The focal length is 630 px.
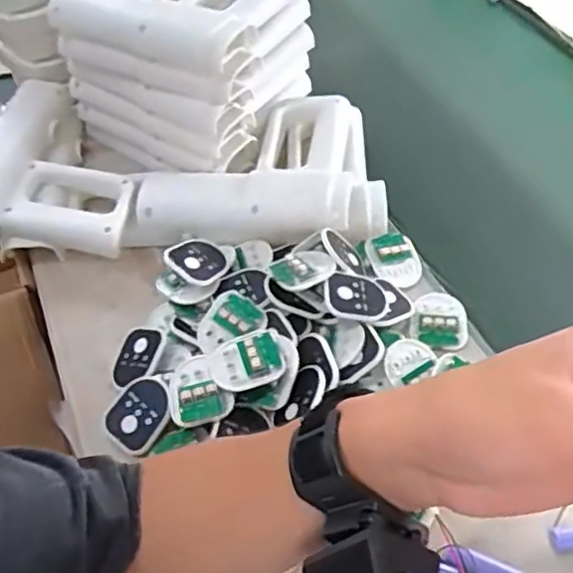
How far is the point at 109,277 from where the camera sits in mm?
630

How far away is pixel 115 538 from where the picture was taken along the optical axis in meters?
0.36

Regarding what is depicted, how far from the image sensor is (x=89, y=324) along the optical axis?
599mm

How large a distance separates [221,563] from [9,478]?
12.7cm

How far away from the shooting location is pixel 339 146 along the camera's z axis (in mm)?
635

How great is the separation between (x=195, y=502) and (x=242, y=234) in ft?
0.95

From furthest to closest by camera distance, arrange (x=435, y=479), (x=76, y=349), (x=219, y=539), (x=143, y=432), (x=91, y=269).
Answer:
1. (x=91, y=269)
2. (x=76, y=349)
3. (x=143, y=432)
4. (x=219, y=539)
5. (x=435, y=479)

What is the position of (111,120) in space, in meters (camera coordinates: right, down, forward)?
(-0.194, -0.185, 0.694)

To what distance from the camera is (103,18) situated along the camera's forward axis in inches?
23.78

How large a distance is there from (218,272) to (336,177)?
0.15 metres

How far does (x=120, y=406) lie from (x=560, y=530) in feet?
1.12

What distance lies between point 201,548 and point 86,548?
68 millimetres

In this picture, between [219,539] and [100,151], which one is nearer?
[219,539]

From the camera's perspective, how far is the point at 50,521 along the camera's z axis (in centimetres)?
34.2

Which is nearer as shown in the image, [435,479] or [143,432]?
[435,479]

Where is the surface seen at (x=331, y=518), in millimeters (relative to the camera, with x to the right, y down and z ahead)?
(21, 105, 291)

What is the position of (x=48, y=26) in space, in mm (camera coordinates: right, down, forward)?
(-242, -265, 629)

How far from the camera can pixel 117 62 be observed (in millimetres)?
609

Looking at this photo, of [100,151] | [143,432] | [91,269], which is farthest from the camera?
[100,151]

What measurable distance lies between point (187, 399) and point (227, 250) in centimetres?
16.8

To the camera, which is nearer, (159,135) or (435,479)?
(435,479)

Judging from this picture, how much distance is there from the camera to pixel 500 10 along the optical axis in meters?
0.93

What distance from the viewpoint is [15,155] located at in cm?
64.3
